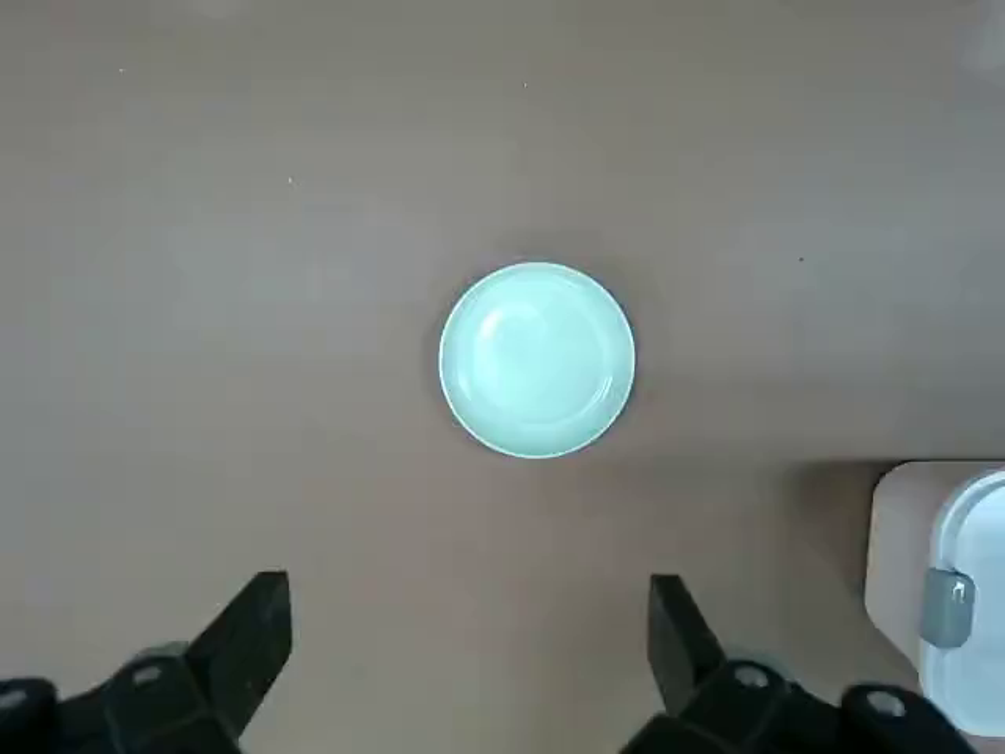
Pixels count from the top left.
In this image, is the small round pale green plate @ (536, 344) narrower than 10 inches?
yes
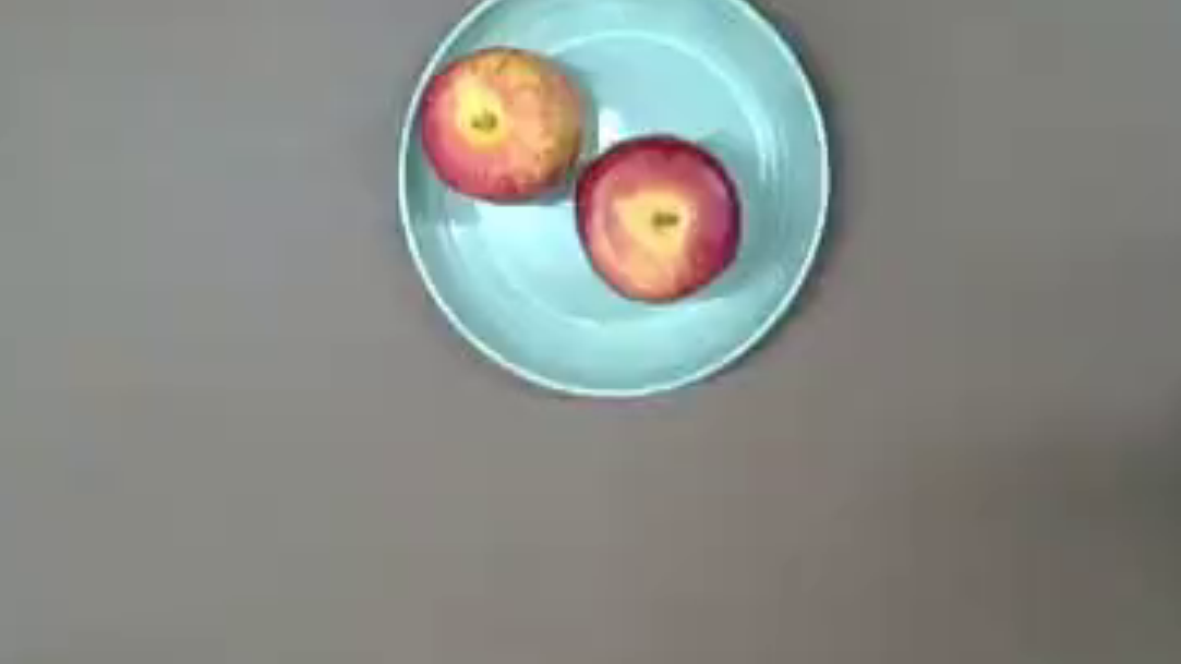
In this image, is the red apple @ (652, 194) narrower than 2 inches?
no
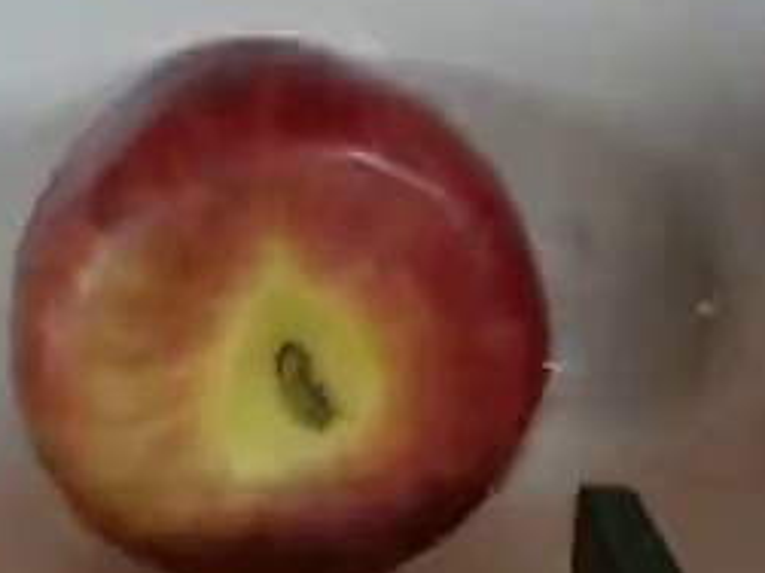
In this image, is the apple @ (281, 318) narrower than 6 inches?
yes
